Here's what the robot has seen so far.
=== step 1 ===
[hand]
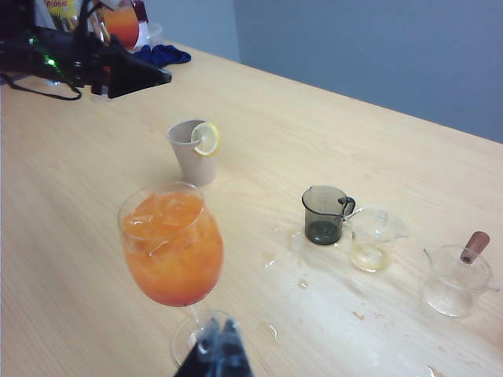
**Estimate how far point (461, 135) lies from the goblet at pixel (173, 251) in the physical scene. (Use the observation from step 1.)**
62.7 cm.

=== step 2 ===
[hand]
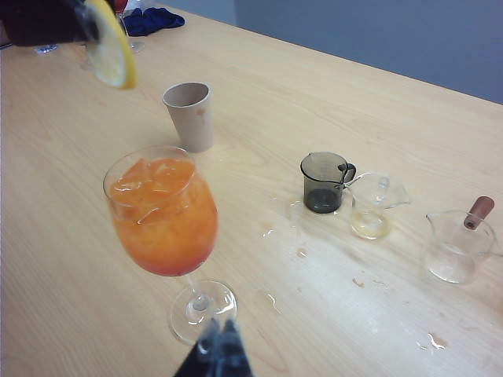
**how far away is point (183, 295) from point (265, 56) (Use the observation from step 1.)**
219.8 cm.

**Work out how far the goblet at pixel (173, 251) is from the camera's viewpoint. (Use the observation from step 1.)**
25.0 cm.

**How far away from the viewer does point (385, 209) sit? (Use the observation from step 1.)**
53.2 cm.

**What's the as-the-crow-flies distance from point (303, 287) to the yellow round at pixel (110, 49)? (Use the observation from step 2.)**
30.3 cm.

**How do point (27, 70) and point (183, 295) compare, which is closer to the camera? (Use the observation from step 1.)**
Point (183, 295).

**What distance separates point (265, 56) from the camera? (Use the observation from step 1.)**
226.7 cm.

